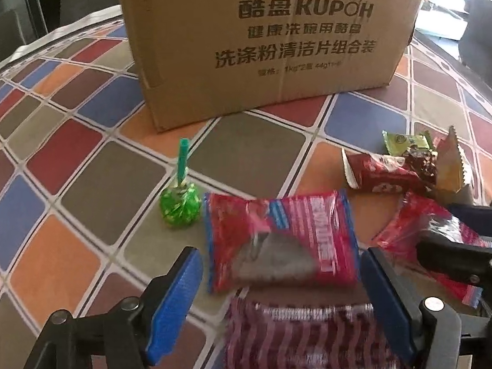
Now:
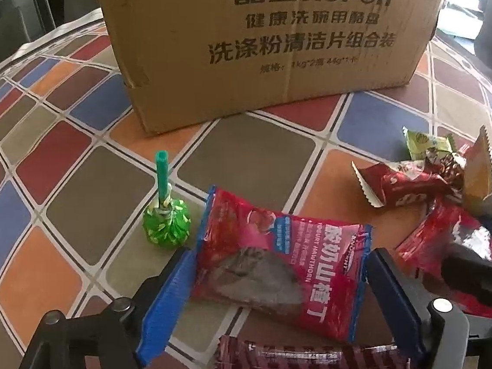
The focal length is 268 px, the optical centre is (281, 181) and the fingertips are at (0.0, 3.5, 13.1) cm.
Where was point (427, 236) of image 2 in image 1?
[402, 226]
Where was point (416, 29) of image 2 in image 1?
[394, 37]
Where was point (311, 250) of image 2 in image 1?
[305, 221]
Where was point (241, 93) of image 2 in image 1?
[241, 94]
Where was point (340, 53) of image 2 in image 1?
[327, 59]
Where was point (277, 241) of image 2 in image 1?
[276, 221]
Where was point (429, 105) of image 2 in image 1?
[407, 103]
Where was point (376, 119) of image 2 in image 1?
[359, 116]
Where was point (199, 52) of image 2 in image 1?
[208, 58]
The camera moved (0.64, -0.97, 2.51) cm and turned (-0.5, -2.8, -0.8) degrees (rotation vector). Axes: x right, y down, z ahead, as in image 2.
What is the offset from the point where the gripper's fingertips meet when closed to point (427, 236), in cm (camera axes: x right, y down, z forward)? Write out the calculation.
Match in image 1: (402, 226)
Lens distortion: too large to triangulate
Depth by eye ≈ 11.2 cm
Right of the camera ≈ 7.0 cm
Down from the camera ≈ 2.6 cm
From the fingertips = (right, down, depth) - fingertips = (7.0, 2.6, 11.2) - (0.0, 3.5, 13.1) = (7.0, -0.9, -1.9) cm
If I closed now, would that point be between the fingertips? no
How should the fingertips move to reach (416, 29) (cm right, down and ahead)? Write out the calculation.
Match in image 1: (394, 37)
Lens distortion: too large to triangulate
Depth by eye ≈ 16.4 cm
Right of the camera ≈ 10.5 cm
Down from the camera ≈ -11.8 cm
From the fingertips = (right, down, depth) - fingertips = (10.5, -11.8, 16.4) - (0.0, 3.5, 13.1) = (10.5, -15.3, 3.3) cm
If I closed now, would that point be between the fingertips? no
